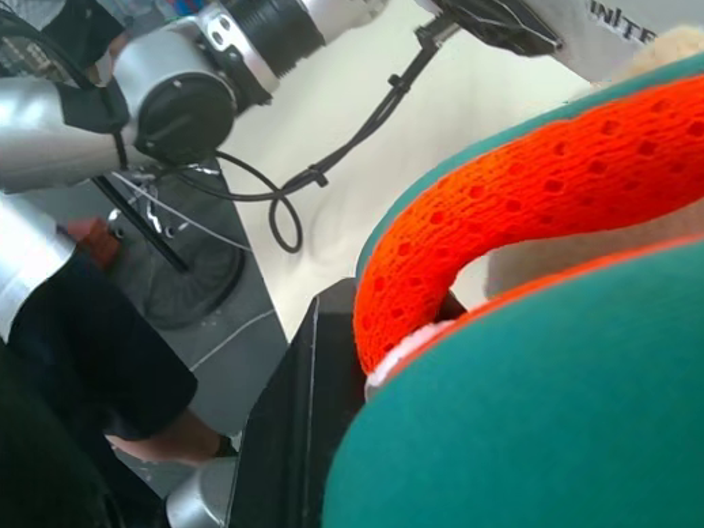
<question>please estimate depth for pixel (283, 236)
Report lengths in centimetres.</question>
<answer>I'd say 46.5cm.</answer>
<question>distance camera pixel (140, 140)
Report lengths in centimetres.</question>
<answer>Pixel (140, 140) sits about 30.6cm away.</answer>
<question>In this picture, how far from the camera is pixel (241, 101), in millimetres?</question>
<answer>322mm from the camera.</answer>
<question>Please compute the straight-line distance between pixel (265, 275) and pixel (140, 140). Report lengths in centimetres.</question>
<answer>~16.7cm</answer>
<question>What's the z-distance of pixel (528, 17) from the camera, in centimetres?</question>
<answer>It's 21.9cm away.</answer>
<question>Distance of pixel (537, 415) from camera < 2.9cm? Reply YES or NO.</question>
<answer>NO</answer>
